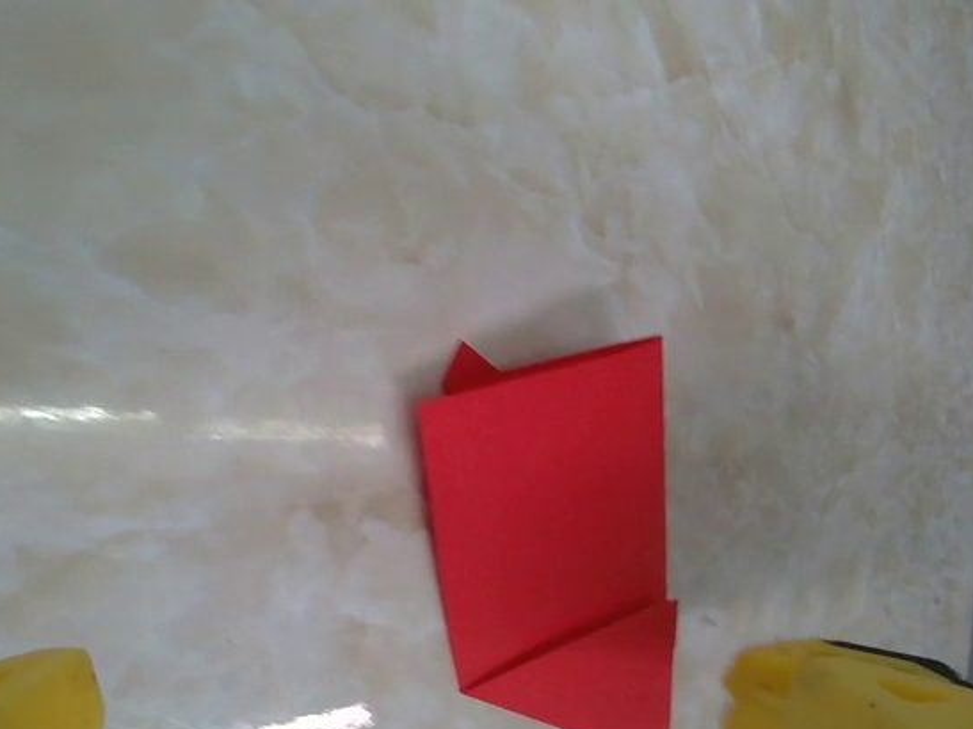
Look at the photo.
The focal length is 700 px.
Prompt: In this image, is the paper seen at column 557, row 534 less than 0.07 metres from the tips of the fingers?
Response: nope

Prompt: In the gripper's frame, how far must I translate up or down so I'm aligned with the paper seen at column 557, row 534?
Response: 0.061 metres down

